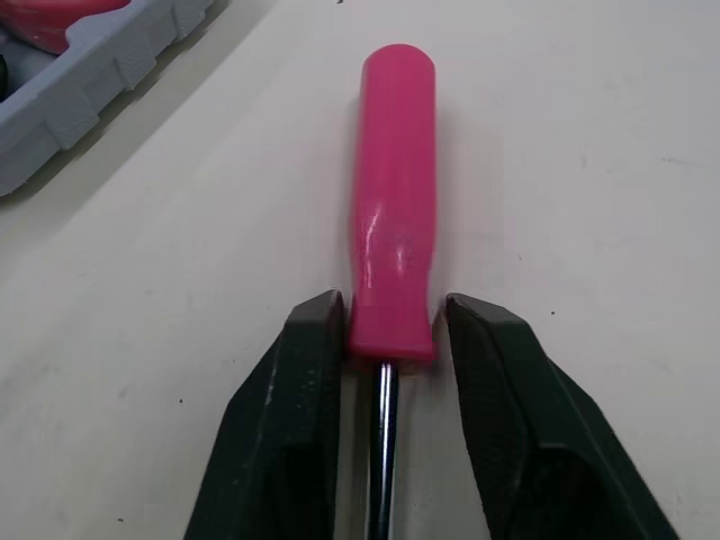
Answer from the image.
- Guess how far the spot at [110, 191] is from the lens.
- 11.4 cm
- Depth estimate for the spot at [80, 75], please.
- 10.9 cm
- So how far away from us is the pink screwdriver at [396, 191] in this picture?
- 9.9 cm
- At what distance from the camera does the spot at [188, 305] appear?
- 10.3 cm
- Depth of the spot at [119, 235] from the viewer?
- 10.9 cm
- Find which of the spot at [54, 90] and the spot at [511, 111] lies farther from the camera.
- the spot at [511, 111]
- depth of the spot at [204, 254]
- 10.9 cm
